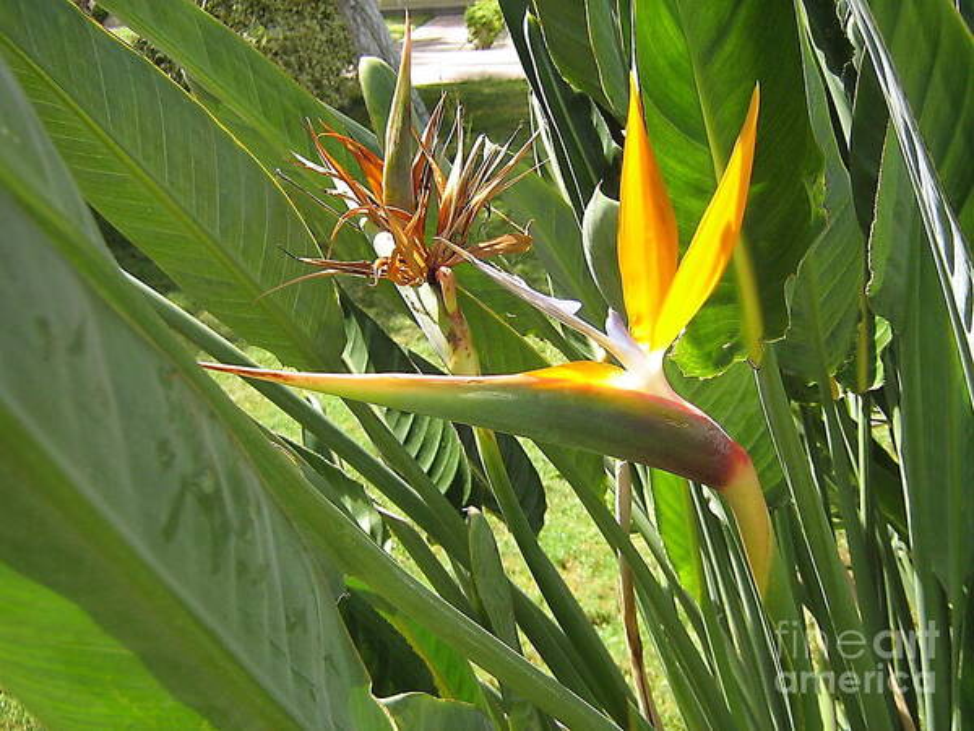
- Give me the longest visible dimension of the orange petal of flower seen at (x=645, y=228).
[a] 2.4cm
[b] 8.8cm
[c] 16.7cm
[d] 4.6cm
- [b]
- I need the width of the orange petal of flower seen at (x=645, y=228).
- 1.8cm.
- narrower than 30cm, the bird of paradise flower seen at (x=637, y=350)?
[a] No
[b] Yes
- [b]
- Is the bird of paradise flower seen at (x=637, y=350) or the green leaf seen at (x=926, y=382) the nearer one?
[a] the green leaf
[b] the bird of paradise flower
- [b]
